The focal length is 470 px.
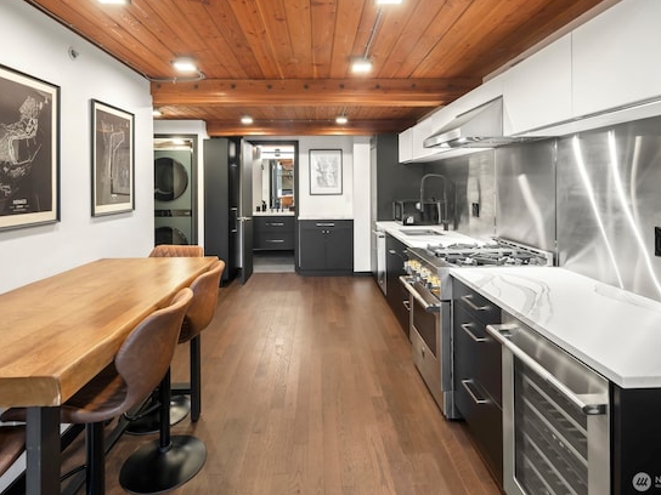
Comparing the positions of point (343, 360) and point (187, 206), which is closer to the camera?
point (343, 360)

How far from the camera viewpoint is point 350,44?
334 cm

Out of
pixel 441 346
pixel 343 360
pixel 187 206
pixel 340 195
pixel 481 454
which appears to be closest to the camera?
pixel 481 454

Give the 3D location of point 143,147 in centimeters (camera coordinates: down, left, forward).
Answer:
(-87, 163, 410)

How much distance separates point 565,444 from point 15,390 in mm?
1579

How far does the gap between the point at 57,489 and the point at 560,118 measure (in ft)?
7.54

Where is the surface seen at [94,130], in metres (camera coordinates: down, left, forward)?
(-0.78, 1.56, 3.11)

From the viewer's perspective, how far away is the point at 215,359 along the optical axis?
12.9ft

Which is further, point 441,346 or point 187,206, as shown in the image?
point 187,206

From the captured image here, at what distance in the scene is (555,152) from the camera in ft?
9.08

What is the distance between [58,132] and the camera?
2.69 m

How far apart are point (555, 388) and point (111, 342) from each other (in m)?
1.42

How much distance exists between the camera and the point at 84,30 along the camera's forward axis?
2968 mm

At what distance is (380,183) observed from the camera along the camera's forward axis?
690 centimetres

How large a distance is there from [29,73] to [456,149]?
3.07m

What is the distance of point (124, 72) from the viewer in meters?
3.73

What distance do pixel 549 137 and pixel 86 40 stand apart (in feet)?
9.90

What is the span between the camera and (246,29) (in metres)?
3.02

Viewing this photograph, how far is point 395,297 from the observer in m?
5.04

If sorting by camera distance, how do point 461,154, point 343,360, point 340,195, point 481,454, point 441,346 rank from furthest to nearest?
point 340,195 > point 461,154 > point 343,360 > point 441,346 > point 481,454

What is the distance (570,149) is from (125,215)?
315cm

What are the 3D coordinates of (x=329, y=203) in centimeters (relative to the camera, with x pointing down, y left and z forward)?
(-78, 1, 820)
